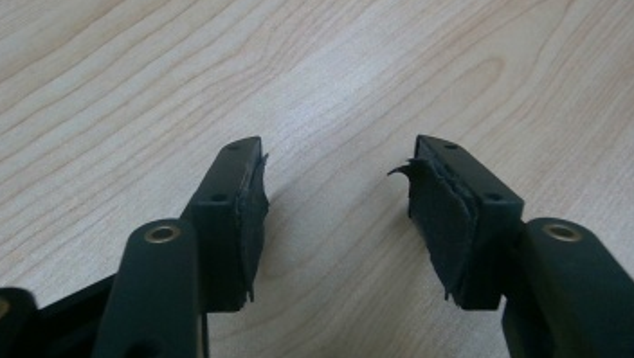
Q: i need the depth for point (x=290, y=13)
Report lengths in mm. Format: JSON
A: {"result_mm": 143}
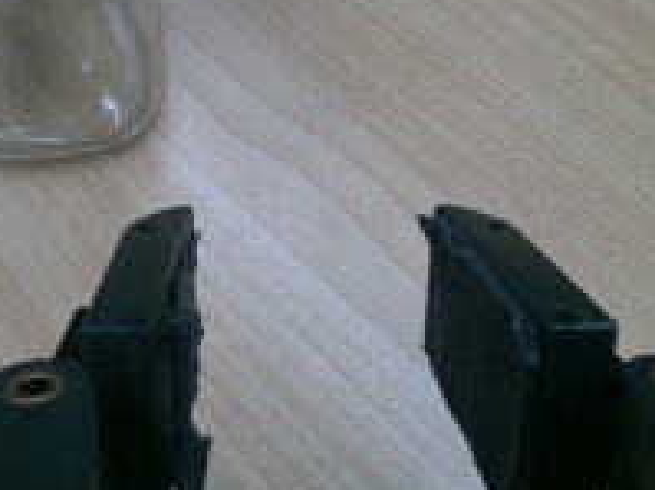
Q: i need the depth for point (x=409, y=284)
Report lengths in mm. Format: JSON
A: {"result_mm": 185}
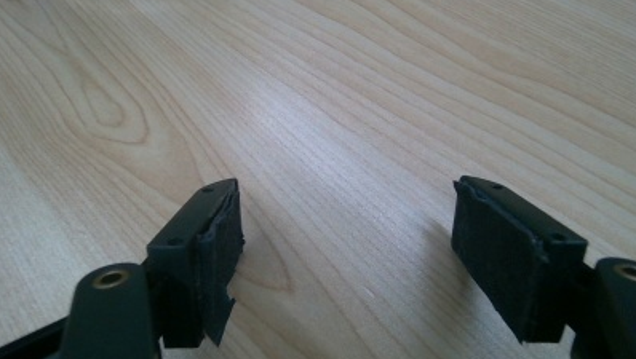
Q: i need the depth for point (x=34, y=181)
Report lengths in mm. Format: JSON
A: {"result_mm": 118}
